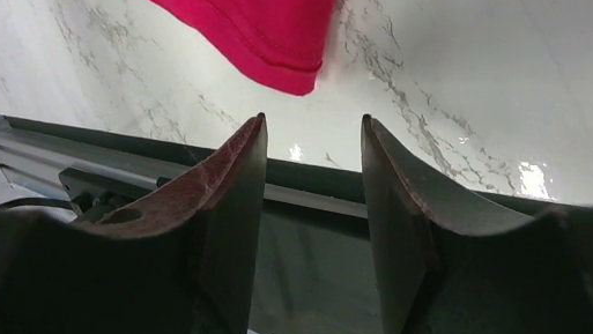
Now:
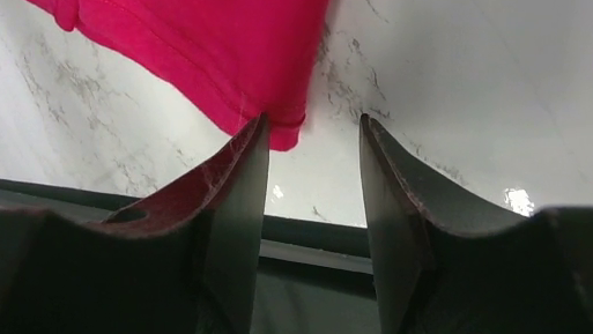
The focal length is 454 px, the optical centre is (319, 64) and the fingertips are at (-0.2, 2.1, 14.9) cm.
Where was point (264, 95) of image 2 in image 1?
[283, 40]
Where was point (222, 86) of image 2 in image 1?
[244, 30]
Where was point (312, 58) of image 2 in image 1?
[331, 7]
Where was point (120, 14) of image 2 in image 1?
out of view
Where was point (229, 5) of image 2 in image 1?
out of view
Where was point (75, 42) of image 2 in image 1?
out of view
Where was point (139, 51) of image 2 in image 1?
out of view
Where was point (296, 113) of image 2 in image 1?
[313, 60]
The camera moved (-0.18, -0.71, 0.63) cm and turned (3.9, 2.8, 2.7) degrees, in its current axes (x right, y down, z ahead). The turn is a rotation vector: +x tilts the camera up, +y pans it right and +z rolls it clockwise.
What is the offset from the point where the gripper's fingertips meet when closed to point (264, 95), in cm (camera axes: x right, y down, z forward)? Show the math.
Match in image 1: (283, 40)
Lens distortion: small
With the camera's turn undone = (283, 40) rotated by (-3.9, -2.8, -2.7) degrees = (260, 73)
Parallax in y = 73 − 95 = -22 px
Pixels from centre = 73 − 64 = 9 px
Depth = (focal length × move down − pixels from centre × move ahead) ÷ parallax = (454 × (-0.71) − 9 × 0.63) ÷ (-22) = (-322.34 − 5.67) ÷ (-22) = -328.01 ÷ (-22) = 14.9 cm
Right of the camera = (x − centre x) × depth ÷ focal length = (264 − 319) × 14.9 ÷ 454 = -1.8 cm
Down from the camera = (y − centre y) × depth ÷ focal length = (95 − 64) × 14.9 ÷ 454 = 1.0 cm
Offset = (right, down, depth) − fingertips = (-1.8, 1.0, 14.9) − (-0.2, 2.1, 14.9) = (-1.6, -1.1, 0.0) cm
Is that point where the fingertips would close? maybe
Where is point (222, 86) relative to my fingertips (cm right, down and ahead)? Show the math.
Match in image 1: (244, 30)
Lens distortion: small
With the camera's turn undone = (244, 30) rotated by (-3.9, -2.8, -2.7) degrees = (220, 65)
Parallax in y = 65 − 86 = -21 px
Pixels from centre = 65 − 64 = 1 px
Depth = (focal length × move down − pixels from centre × move ahead) ÷ parallax = (454 × (-0.71) − 1 × 0.63) ÷ (-21) = (-322.34 − 0.63) ÷ (-21) = -322.97 ÷ (-21) = 15.4 cm
Right of the camera = (x − centre x) × depth ÷ focal length = (222 − 319) × 15.4 ÷ 454 = -3.3 cm
Down from the camera = (y − centre y) × depth ÷ focal length = (86 − 64) × 15.4 ÷ 454 = 0.7 cm
Offset = (right, down, depth) − fingertips = (-3.3, 0.7, 15.4) − (-0.2, 2.1, 14.9) = (-3.1, -1.4, 0.5) cm
Is that point where the fingertips would close? maybe
